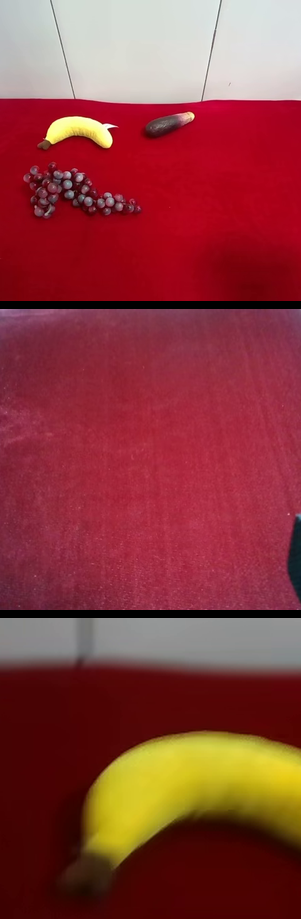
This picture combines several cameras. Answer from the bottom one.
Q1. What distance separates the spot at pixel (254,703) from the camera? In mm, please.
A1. 586 mm

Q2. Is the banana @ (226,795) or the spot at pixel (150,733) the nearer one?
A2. The banana @ (226,795)

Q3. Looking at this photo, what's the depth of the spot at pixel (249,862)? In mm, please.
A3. 476 mm

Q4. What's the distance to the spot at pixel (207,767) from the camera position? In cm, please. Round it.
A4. 47 cm

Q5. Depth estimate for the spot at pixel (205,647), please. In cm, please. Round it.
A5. 63 cm

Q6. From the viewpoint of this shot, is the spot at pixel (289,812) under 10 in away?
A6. No

